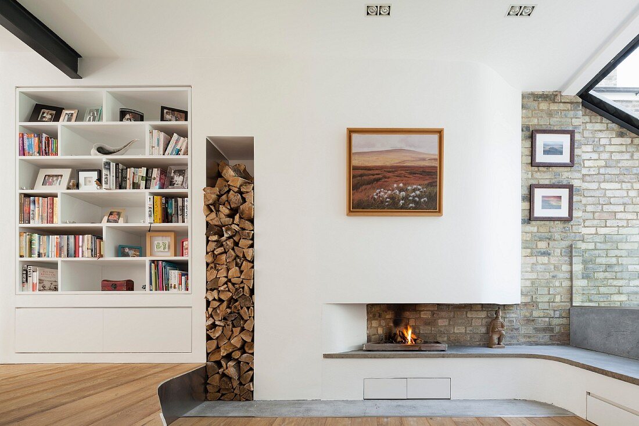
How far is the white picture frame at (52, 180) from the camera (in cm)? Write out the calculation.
Edges: (36, 179), (69, 179)
Actual size ≈ 30.1 cm
Size in the image = 69 − 36 = 33 px
Focal length ≈ 510 px
Distance = focal length × actual size ÷ size in the image = 510 × 30.1 ÷ 33 = 465.2 cm
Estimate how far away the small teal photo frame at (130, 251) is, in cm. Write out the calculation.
Edges: (117, 250), (142, 251)
Actual size ≈ 22.7 cm
Size in the image = √((142 − 117)² + (251 − 250)²) = 25 px
Distance = focal length × actual size ÷ size in the image = 510 × 22.7 ÷ 25 = 463.1 cm
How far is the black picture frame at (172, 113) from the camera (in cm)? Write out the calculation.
Edges: (160, 113), (188, 114)
Actual size ≈ 25.2 cm
Size in the image = √((188 − 160)² + (114 − 113)²) = 28 px
Distance = focal length × actual size ÷ size in the image = 510 × 25.2 ÷ 28 = 459.0 cm
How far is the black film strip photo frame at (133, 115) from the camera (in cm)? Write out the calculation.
Edges: (119, 114), (143, 115)
Actual size ≈ 22.0 cm
Size in the image = √((143 − 119)² + (115 − 114)²) = 24 px
Distance = focal length × actual size ÷ size in the image = 510 × 22.0 ÷ 24 = 467.5 cm
